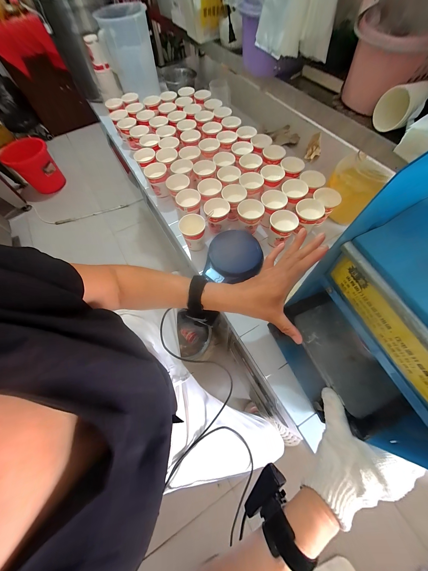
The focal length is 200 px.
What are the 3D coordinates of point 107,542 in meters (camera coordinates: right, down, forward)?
(-0.094, 0.226, 0.175)

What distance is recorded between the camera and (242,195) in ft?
1.816

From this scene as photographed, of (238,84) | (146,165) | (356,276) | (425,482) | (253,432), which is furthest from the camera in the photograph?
(425,482)

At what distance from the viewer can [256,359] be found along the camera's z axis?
1.449 feet

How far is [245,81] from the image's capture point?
76.8cm

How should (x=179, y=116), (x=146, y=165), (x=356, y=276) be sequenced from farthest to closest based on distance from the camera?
(x=179, y=116) > (x=146, y=165) > (x=356, y=276)

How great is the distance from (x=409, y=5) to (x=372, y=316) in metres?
0.570

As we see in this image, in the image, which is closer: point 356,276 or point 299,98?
point 356,276

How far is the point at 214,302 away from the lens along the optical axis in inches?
13.52

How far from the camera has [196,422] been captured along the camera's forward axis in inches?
19.77

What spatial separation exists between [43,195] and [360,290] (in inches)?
106.09

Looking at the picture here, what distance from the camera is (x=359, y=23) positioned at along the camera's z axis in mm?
406

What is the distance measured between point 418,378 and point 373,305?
0.072 m

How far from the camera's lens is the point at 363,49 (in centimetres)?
40.2

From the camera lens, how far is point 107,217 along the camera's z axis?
1.739m

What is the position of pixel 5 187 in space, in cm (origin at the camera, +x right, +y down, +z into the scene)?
(-181.8, -84.9, 173.1)

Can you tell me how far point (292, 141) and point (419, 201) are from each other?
0.756 metres

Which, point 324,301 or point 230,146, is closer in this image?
point 324,301

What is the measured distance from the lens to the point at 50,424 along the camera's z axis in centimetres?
16.5

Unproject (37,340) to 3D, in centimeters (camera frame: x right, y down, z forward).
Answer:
(-14.8, 4.6, 16.6)

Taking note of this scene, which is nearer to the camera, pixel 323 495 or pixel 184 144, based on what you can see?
pixel 323 495

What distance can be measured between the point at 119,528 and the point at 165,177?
694 millimetres

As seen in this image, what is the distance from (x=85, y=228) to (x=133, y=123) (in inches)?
54.20
